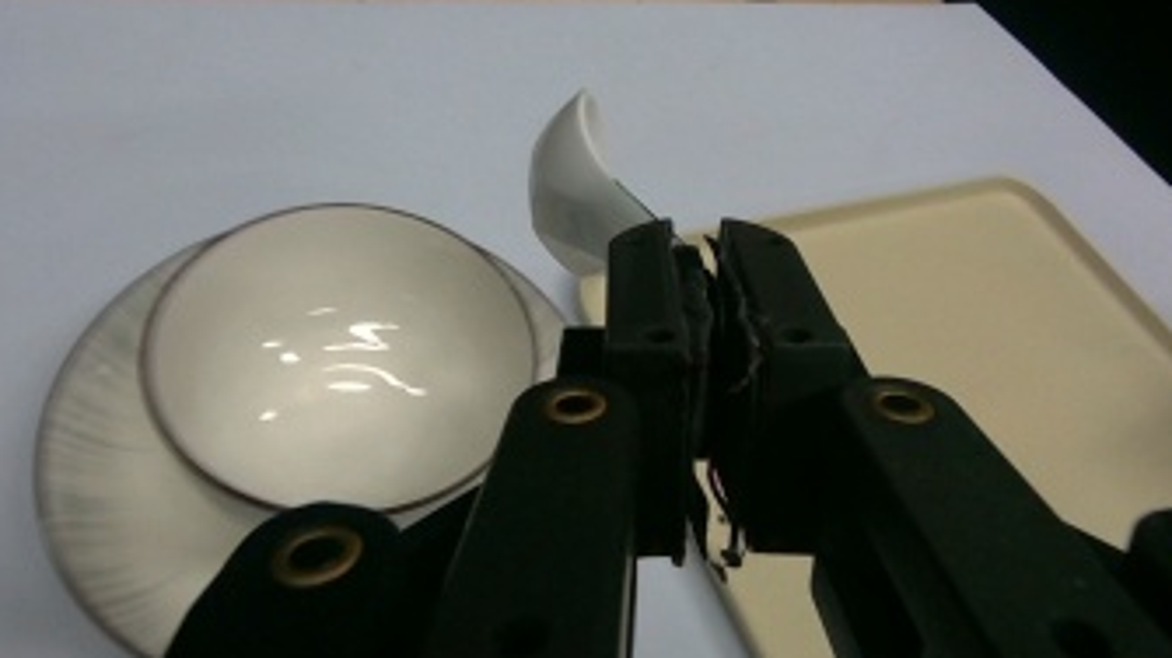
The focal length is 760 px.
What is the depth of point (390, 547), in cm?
5.7
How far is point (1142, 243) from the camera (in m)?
0.563
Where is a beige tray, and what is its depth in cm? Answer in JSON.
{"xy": [998, 351], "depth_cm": 43.5}
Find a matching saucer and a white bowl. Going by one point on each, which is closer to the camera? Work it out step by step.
Matching saucer: at (89, 477), depth ≈ 23.7 cm
White bowl: at (334, 351), depth ≈ 27.2 cm
Compare the depths: 23.7 < 27.2
Closer: matching saucer
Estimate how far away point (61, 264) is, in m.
0.298
